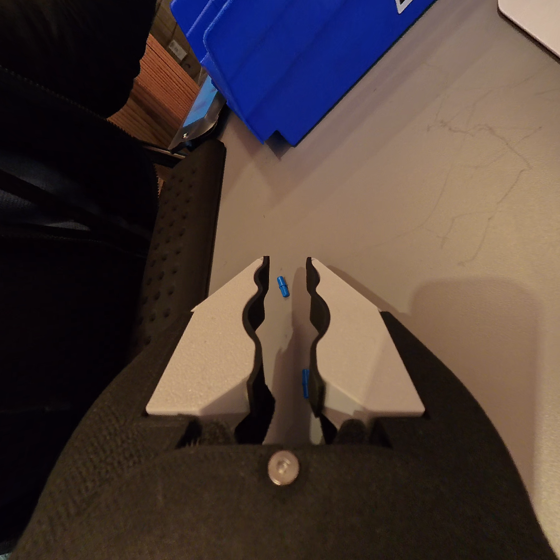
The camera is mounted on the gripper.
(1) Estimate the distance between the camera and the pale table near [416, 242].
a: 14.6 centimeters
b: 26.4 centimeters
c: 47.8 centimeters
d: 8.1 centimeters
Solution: a
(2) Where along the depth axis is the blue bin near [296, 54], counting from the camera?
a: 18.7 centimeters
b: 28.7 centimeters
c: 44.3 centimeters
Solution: a
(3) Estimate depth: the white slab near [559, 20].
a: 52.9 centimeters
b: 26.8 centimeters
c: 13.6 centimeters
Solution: c
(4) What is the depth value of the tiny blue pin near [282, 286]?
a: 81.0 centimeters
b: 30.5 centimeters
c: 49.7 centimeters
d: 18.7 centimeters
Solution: d
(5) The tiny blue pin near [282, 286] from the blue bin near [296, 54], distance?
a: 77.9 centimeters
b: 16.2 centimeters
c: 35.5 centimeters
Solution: b
